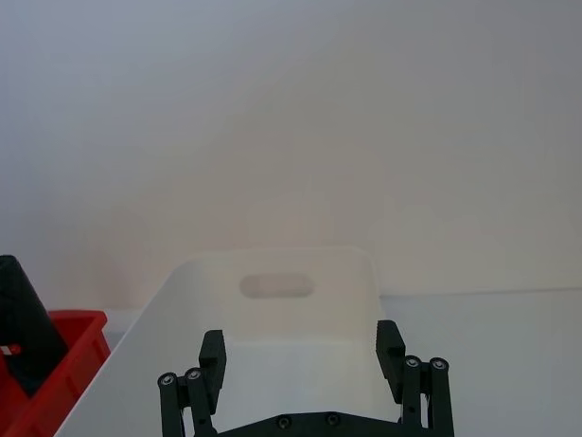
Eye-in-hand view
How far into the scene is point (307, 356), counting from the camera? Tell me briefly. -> Depth: 39.7 centimetres.
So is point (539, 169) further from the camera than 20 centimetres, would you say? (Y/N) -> Y.
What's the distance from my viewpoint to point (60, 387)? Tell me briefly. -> Estimated at 31.9 centimetres.
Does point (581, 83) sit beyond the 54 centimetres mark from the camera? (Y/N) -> N.
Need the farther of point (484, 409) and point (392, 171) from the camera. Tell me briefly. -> Point (392, 171) is further away.
